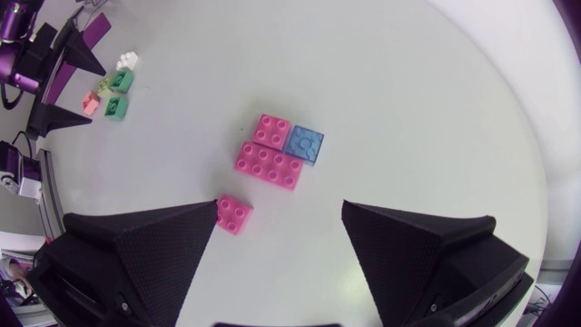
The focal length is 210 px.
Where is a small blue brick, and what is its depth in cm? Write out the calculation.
Position in the image: (305, 140)
Edge pixels: (289, 139), (319, 149)
Span in pixels = √((319 - 289)² + (149 - 139)²) = 32 px
Real span ≈ 3.1 cm
Depth = focal length × real span / span in pixels = 210 × 3.1 / 32 = 20.3 cm
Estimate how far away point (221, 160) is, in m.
0.221
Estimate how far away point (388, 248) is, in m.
0.068
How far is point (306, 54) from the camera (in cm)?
25.0
